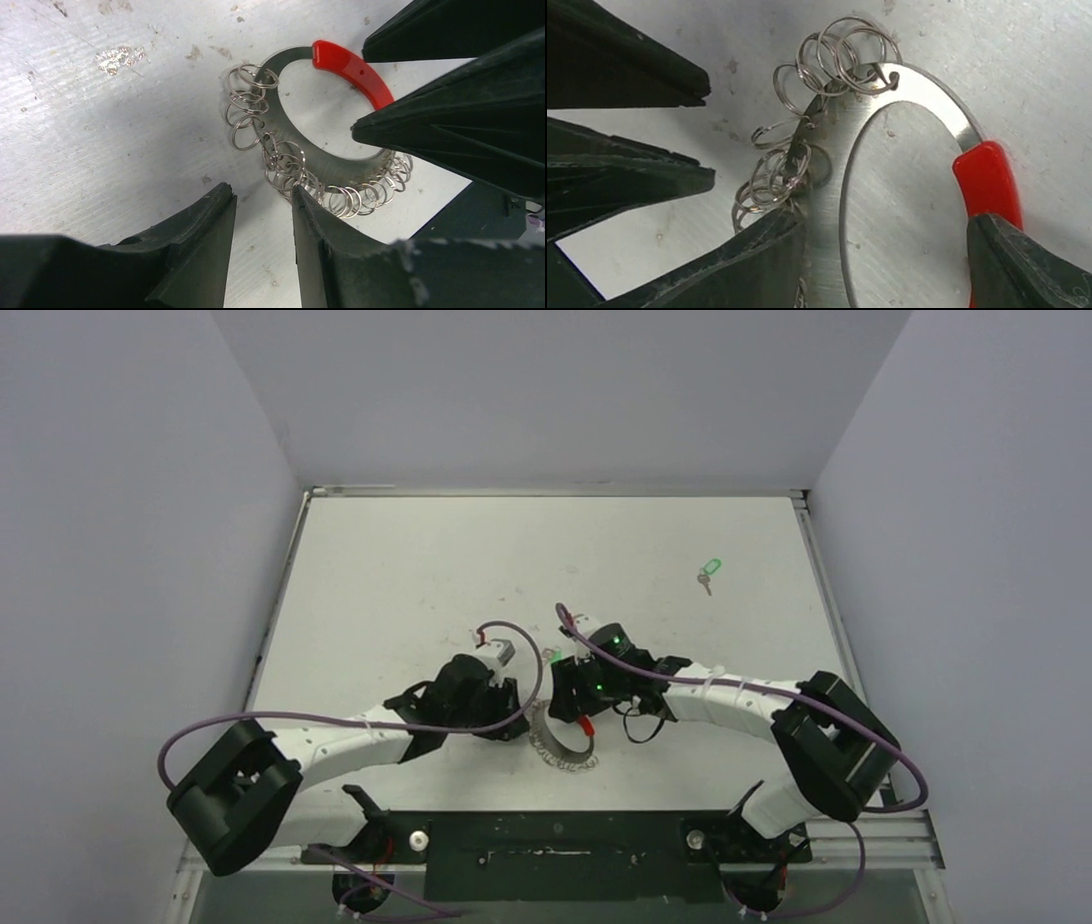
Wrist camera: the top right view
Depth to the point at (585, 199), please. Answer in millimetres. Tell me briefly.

The distance from the camera to the point at (585, 199) is 165 millimetres.

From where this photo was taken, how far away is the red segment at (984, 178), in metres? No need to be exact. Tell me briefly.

From the lens, the red segment at (984, 178) is about 0.16 metres away.

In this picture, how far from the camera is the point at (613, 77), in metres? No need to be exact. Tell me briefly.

In camera coordinates, the point at (613, 77) has a depth of 0.18 metres.

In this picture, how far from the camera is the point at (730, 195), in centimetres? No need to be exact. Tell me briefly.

The camera sees the point at (730, 195) at a depth of 23 centimetres.

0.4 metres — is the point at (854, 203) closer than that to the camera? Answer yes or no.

Yes

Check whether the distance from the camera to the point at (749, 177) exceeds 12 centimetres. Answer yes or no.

Yes

